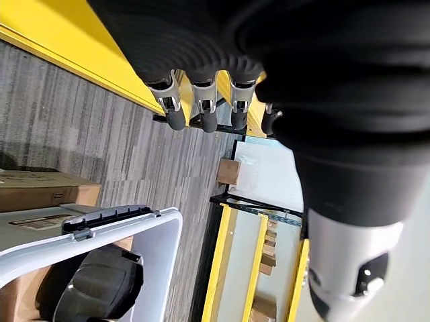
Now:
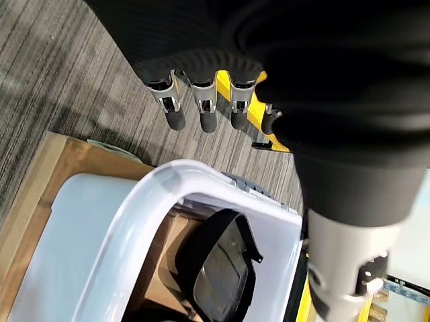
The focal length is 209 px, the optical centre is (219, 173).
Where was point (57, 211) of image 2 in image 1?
out of view
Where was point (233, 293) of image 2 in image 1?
[121, 284]
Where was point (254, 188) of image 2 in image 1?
[116, 210]
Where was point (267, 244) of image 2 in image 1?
[155, 231]
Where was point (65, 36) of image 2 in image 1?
out of view
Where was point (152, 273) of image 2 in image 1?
[12, 320]
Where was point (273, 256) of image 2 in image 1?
[161, 240]
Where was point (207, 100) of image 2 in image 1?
on the gripper
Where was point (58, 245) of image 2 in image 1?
out of view
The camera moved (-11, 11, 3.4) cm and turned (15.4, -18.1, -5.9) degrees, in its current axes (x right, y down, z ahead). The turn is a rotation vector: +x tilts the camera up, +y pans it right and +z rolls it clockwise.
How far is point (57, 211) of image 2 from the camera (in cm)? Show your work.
In image 1: out of view, so can't triangulate
Depth by eye: about 28.8 cm
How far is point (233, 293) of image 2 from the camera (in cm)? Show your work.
In image 1: (121, 284)
Lens distortion: small
With the camera's turn undone = (121, 284) rotated by (-15.4, 18.1, 5.9) degrees = (169, 343)
Disparity in x = 169 - 233 = -64 px
Pixels from centre = 169 - 219 = -50 px
Depth = (focal length * move right - pixels from centre * move ahead) / disparity = (209 * (-11) - (-50) * 3.4) / (-64) = (-2299 - (-170)) / (-64) = -2129 / (-64) = 33.3 cm
